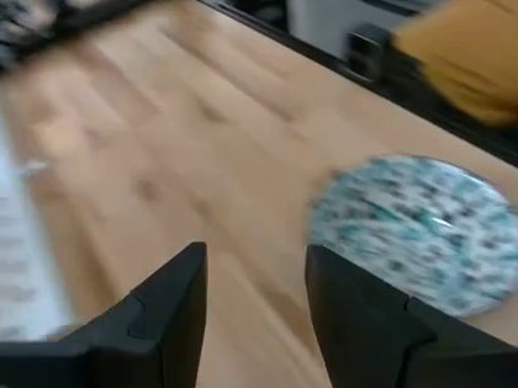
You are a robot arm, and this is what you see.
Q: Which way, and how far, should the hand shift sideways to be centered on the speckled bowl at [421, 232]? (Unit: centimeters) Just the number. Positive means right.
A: 12.4
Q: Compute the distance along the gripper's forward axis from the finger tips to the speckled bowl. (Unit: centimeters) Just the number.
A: 15.5
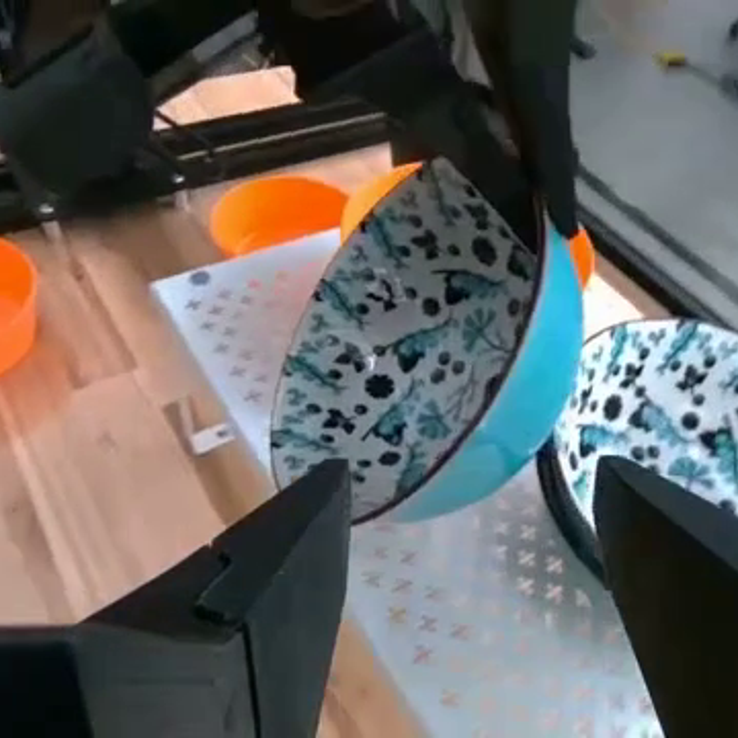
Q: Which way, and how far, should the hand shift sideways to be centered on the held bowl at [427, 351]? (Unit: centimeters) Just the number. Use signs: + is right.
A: -0.8
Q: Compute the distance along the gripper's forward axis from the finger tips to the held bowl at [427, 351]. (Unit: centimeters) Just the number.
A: 12.5
